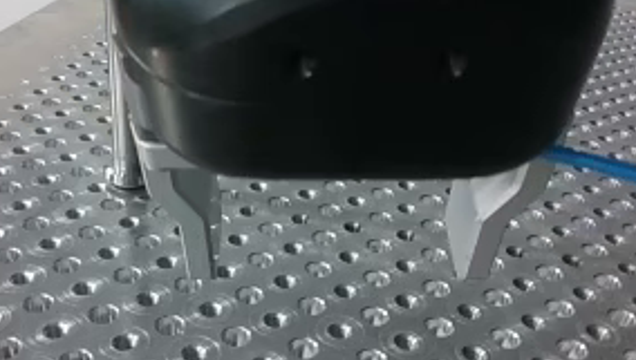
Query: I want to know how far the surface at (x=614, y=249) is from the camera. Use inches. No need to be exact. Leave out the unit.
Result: 10
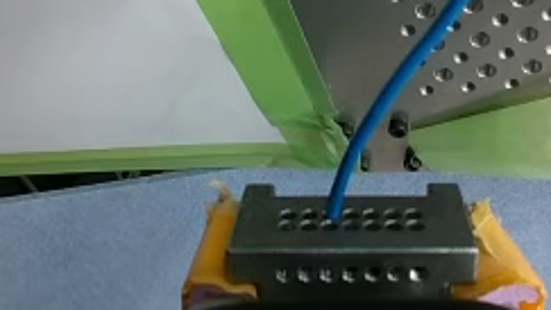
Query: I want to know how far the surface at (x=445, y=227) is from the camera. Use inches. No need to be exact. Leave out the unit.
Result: 4
